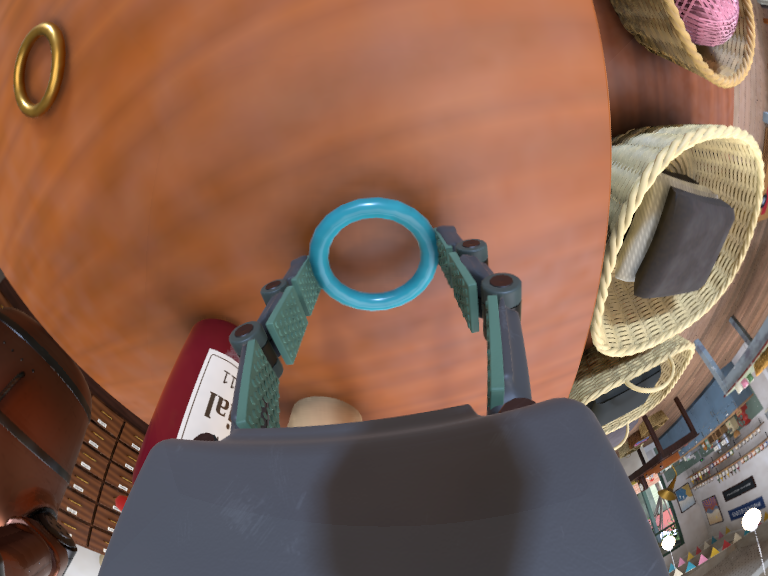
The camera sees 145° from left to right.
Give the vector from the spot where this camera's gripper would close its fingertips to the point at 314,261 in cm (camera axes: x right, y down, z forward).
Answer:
(-3.6, -0.7, 0.5)

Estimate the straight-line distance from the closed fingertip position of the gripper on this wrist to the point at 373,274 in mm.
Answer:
44

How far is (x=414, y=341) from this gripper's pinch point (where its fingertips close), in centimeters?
11.0

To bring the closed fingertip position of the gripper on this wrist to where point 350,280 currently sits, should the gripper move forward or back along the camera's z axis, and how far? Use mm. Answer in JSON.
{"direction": "forward", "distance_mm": 46}

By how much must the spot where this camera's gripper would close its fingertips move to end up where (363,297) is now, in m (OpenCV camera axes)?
(-0.008, 0.015, 0.028)

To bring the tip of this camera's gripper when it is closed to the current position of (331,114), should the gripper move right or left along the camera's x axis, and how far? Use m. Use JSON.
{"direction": "left", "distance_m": 0.023}

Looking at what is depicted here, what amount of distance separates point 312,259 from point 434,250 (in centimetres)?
7.2

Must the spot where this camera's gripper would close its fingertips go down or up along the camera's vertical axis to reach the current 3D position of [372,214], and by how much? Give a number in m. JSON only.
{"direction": "up", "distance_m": 0.030}

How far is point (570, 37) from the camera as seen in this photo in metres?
0.112

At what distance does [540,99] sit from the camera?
0.140m

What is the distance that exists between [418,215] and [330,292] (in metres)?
0.073

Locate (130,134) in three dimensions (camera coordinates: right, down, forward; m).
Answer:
(-0.167, -0.101, 0.132)

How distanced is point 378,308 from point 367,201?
0.074 metres

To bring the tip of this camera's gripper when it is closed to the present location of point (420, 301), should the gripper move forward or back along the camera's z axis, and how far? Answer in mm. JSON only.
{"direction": "forward", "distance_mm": 61}

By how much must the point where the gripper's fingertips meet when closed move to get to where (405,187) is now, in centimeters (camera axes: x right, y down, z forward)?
(1.8, -5.1, 0.5)

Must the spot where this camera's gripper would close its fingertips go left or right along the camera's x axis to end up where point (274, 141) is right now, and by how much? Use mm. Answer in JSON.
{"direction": "left", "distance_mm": 57}

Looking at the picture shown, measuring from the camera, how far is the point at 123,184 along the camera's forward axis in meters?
0.152

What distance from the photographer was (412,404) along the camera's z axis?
1.074ft

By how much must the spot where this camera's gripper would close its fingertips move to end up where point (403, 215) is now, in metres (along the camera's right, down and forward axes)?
(0.016, -0.030, -0.010)

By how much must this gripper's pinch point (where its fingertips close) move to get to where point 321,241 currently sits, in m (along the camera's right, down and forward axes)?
(-0.030, -0.017, -0.003)
